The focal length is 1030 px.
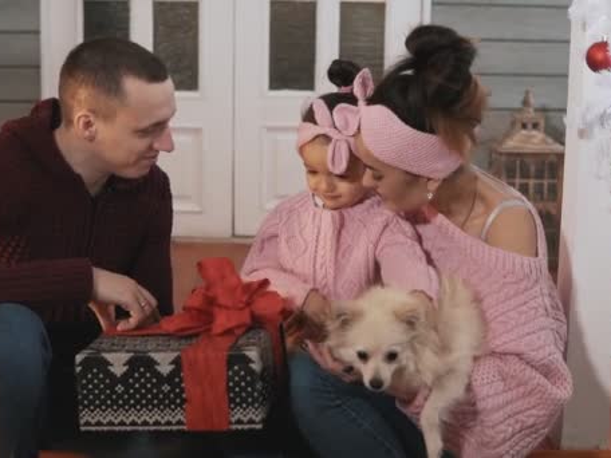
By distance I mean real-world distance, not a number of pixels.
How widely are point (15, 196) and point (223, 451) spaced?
0.70 meters

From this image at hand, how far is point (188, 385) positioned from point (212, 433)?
0.39m

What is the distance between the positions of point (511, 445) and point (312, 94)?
3.22 m

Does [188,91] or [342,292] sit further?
[188,91]

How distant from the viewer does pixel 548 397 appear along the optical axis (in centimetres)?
205

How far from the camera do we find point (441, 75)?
1974 mm

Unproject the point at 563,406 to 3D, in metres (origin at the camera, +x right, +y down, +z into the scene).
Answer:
(0.56, 0.38, 2.20)

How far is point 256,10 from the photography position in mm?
4972

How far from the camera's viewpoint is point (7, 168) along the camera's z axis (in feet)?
6.78

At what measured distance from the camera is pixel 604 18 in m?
2.20

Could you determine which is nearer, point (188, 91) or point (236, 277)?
point (236, 277)

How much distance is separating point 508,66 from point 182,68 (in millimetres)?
1581

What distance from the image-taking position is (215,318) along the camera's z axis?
6.74 ft

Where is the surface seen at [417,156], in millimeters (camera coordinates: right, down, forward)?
(219, -143, 2007)

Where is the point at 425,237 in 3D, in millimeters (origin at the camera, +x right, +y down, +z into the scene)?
(253, 18, 2160)

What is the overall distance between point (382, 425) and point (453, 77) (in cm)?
72

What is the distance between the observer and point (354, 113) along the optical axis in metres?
2.09

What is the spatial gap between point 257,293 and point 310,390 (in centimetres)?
23

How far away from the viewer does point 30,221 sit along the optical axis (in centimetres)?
213

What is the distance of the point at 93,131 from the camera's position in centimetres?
214

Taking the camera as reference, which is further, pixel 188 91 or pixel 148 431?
pixel 188 91
